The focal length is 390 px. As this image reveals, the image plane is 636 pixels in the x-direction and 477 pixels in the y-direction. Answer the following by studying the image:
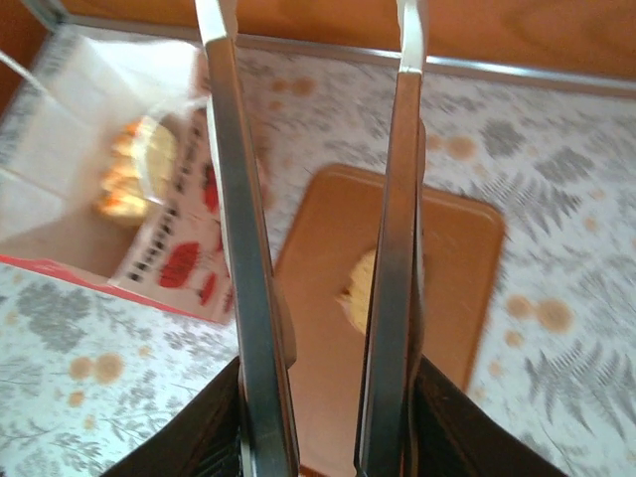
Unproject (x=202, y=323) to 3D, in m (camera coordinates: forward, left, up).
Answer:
(0.513, 0.156, -0.108)

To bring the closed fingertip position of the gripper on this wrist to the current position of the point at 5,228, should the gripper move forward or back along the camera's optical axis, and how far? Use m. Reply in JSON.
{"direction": "forward", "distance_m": 0.197}

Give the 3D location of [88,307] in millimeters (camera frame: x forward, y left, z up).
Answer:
(540, 325, -92)

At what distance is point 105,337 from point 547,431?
1.830 ft

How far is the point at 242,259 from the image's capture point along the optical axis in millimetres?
81

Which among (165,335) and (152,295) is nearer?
(152,295)

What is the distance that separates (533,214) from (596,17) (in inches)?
10.51

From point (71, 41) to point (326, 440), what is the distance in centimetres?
81.3

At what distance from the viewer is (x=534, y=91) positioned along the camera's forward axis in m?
0.56

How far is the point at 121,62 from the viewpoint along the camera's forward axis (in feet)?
1.15

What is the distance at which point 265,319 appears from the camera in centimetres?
7.8

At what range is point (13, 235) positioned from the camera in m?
0.30

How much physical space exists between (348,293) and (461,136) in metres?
0.28

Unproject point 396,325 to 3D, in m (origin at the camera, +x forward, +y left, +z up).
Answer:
(0.081, -0.016, -0.017)

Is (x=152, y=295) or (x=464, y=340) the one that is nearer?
(x=152, y=295)

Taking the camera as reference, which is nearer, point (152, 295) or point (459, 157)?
point (152, 295)

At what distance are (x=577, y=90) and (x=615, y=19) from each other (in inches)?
3.55

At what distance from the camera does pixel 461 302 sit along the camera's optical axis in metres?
0.47

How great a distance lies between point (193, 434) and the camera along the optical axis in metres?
0.06

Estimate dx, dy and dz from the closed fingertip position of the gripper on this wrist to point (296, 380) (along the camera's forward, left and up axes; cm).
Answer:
(37.5, 3.0, -13.6)

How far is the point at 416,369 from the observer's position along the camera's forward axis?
0.276 feet

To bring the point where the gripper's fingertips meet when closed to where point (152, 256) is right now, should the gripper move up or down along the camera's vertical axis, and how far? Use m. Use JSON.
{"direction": "up", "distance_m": 0.021}

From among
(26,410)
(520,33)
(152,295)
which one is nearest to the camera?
(152,295)

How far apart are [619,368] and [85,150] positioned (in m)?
0.61

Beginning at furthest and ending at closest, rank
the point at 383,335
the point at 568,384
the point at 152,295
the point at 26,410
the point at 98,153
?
the point at 26,410 > the point at 568,384 > the point at 98,153 > the point at 152,295 > the point at 383,335

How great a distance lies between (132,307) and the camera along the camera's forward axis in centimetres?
53.3

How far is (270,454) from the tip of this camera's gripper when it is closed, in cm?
2.7
